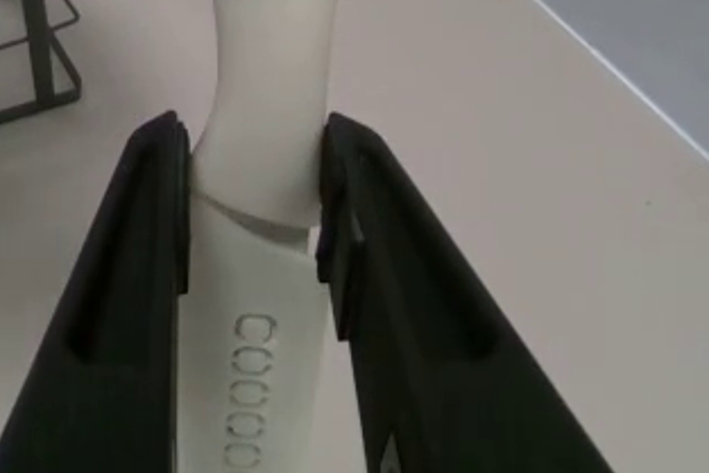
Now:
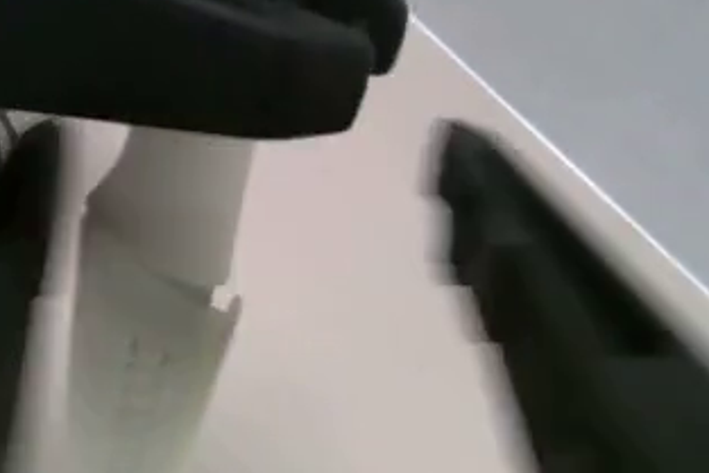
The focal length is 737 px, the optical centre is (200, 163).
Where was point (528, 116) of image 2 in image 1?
[600, 45]
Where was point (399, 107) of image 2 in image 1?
[463, 34]
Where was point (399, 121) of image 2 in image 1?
[463, 48]
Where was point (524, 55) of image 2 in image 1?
out of view
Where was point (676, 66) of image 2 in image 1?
out of view
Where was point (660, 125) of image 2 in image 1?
out of view
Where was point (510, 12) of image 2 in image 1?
out of view
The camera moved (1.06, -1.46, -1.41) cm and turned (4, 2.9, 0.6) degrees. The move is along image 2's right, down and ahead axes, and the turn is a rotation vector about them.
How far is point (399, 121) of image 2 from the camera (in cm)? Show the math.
Match in image 1: (463, 48)
Lens distortion: small
With the camera's turn undone = (463, 48) rotated by (-4, -2.9, -0.6) degrees = (419, 99)
Shift in y = 99 − 121 = -22 px
Pixels from centre = 99 − 163 = -64 px
Depth = (focal length × move down − pixels from centre × move ahead) ÷ shift = (737 × (-1.46) − (-64) × (-1.41)) ÷ (-22) = (-1076.02 − 90.24) ÷ (-22) = -1166.26 ÷ (-22) = 53.0 cm
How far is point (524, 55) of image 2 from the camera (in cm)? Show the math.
Match in image 1: out of view, so can't triangulate
Depth by eye ≈ 59.1 cm
